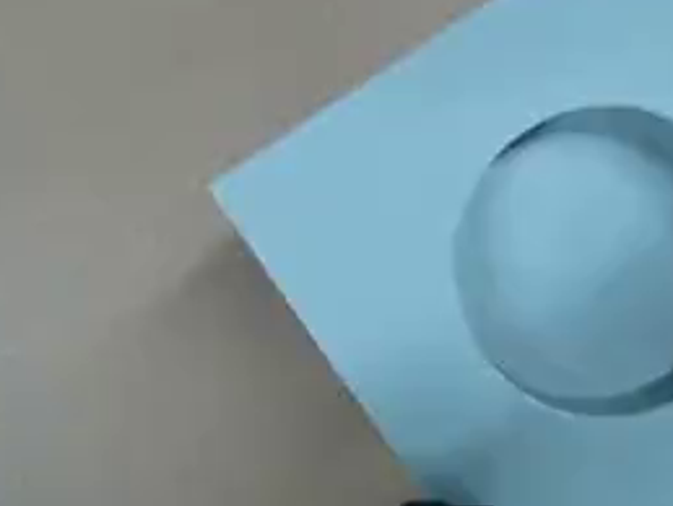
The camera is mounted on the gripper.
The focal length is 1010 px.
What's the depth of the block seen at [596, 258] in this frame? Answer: about 6.6 inches
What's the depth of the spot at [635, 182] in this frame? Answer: about 6.6 inches
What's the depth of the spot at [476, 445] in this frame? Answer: about 6.2 inches
